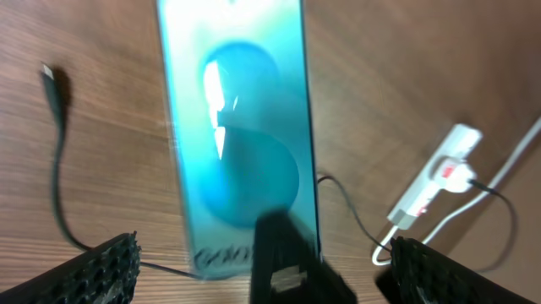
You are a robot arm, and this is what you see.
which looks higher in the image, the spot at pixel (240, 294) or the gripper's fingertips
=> the gripper's fingertips
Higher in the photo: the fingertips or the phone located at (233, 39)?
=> the phone located at (233, 39)
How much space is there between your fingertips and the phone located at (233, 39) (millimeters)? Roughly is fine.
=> 97
